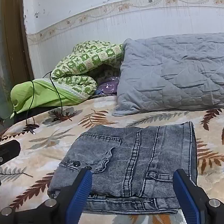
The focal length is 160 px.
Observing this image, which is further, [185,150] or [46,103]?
[46,103]

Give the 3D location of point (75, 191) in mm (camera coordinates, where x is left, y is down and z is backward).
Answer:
(22, 45, -84)

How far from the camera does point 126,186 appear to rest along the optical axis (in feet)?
0.680

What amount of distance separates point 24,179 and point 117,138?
24.3cm

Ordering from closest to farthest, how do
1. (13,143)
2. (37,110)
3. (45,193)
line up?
(13,143), (45,193), (37,110)

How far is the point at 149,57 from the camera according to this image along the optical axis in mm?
620

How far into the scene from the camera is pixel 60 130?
1.803 feet

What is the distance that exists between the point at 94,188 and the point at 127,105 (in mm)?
399

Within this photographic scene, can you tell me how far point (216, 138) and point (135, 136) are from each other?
21.6 centimetres

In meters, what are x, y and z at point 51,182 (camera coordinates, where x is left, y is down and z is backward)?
(0.105, 0.114, -0.240)

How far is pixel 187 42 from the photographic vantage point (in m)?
0.576

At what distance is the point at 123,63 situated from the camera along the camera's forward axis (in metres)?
0.688

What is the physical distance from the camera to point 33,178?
0.315m

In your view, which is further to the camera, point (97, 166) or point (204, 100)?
point (204, 100)

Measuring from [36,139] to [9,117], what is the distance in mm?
713

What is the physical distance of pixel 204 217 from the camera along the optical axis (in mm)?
55

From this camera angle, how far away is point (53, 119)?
25.85 inches

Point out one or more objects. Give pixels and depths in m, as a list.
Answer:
- folded pants [128, 169]: 0.243 m
